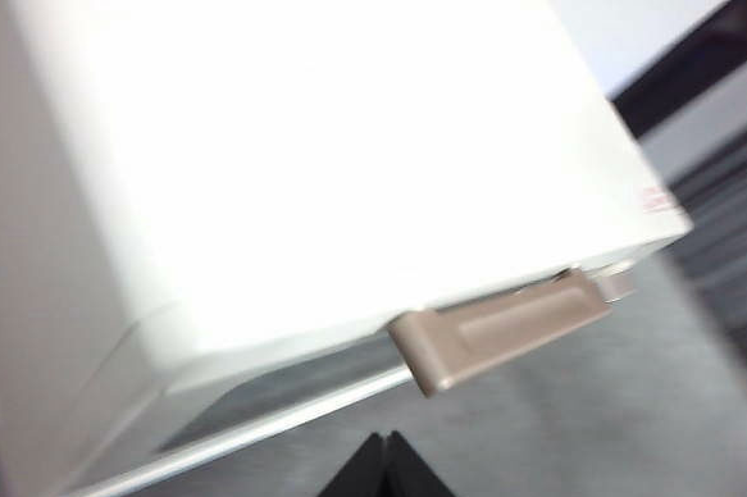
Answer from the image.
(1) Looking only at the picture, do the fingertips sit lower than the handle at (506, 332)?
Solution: Yes.
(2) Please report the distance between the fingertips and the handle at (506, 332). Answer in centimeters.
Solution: About 10.1 cm straight-line.
